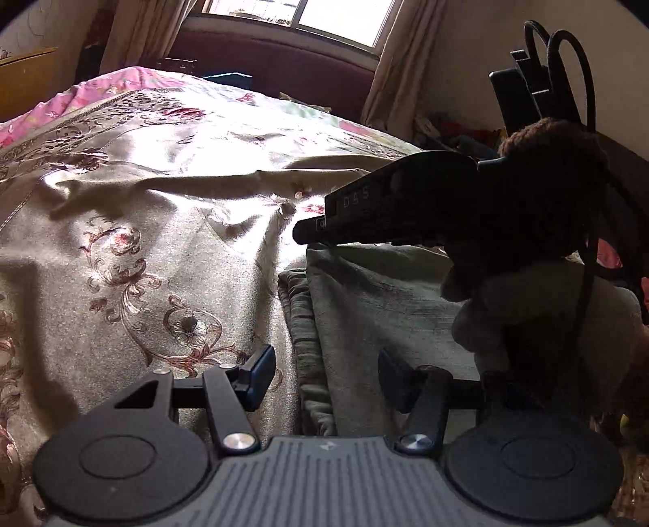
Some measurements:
Query: The shiny gold bedspread at (x=134, y=251) and the brown sleeve at (x=551, y=161): distance? (Unit: inches) Just the number.
Result: 10.0
Query: i need the depth for the grey-green pants at (x=389, y=307)
(Unit: inches) Just the number.
Result: 8.1
Query: Tell me which of the shiny gold bedspread at (x=134, y=251) and the brown sleeve at (x=551, y=161) is more distant from the lens.
Result: shiny gold bedspread
Query: Find which of the point at (x=513, y=249) and the point at (x=250, y=30) lies farther from the camera.
Result: point at (x=250, y=30)
Query: what's the gap in depth from the point at (x=273, y=284) to the point at (x=136, y=170)
(Unit: inches) Just the number.
Result: 1.6
Query: Distance of the point at (x=136, y=170) relative to the grey-green pants at (x=389, y=307)? (Unit: inches) Just the number.
Result: 11.9
Query: Check which of the point at (x=453, y=388) and the point at (x=177, y=80) is farther from the camera.
Result: point at (x=177, y=80)
Query: camera to the point at (x=241, y=207) distance pls
(Unit: inches) Just the number.
Result: 11.5
